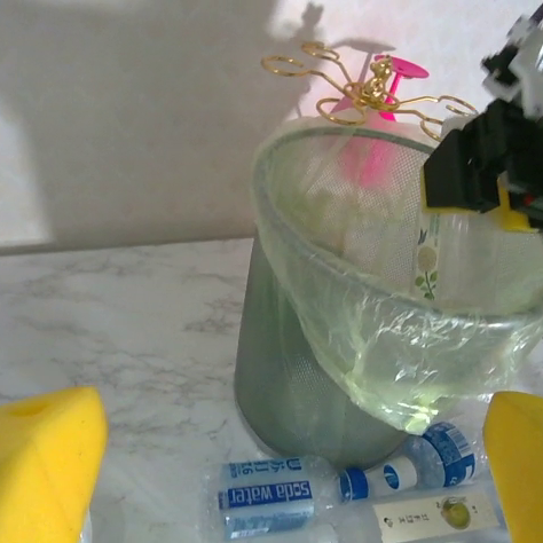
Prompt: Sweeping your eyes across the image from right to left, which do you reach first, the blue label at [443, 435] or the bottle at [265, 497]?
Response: the blue label

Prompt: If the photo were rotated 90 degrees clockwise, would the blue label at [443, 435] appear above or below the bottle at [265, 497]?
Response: below

